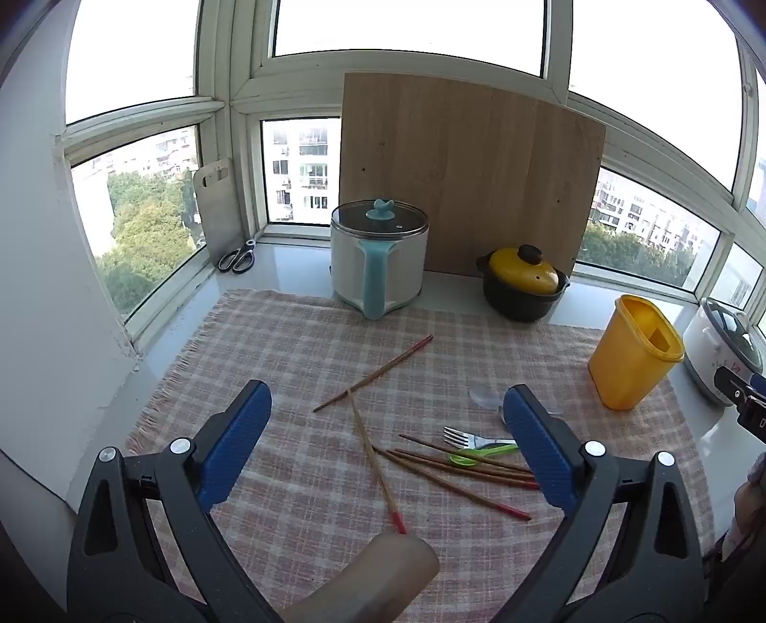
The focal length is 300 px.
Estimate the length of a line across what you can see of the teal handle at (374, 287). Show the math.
Actual size ≈ 12.2 cm
Edges: (373, 319), (377, 240)
Size in the image = √((377 − 373)² + (319 − 240)²) = 79 px
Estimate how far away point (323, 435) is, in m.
0.33
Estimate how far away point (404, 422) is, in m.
0.35
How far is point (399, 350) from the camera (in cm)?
44.9
